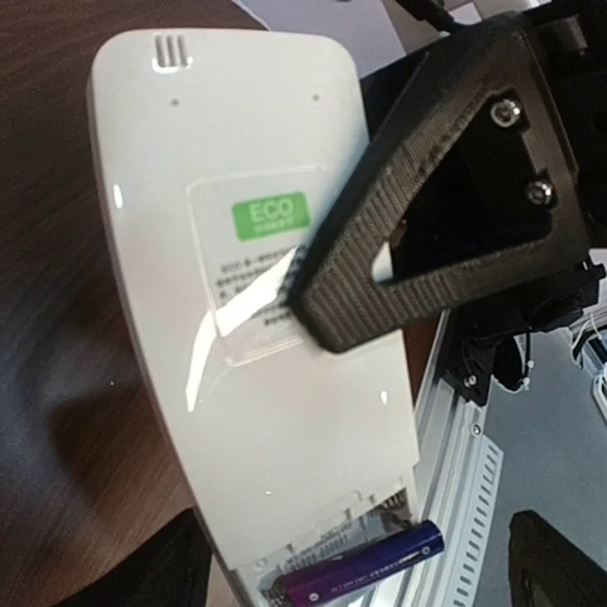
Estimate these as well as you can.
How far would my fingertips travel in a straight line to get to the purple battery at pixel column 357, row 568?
0.3 inches
